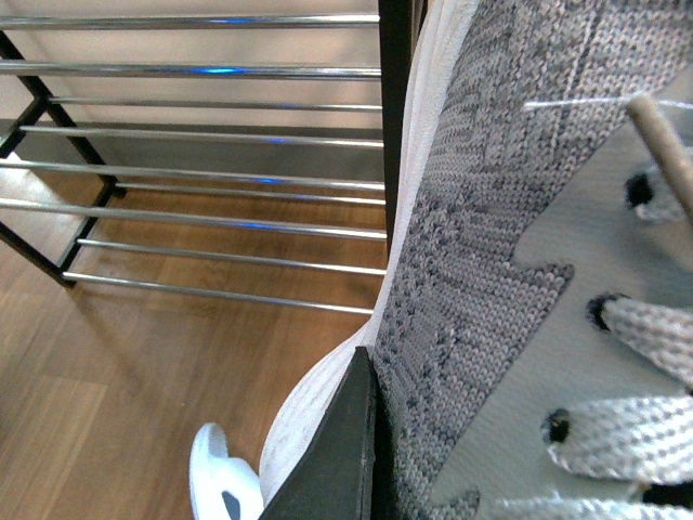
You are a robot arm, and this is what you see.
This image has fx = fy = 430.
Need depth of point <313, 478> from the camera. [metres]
0.06 m
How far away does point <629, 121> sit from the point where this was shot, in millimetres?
56 mm
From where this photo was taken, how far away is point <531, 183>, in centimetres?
6 cm
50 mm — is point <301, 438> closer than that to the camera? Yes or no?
no
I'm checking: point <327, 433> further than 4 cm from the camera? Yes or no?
yes
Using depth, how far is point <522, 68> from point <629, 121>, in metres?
0.02 m
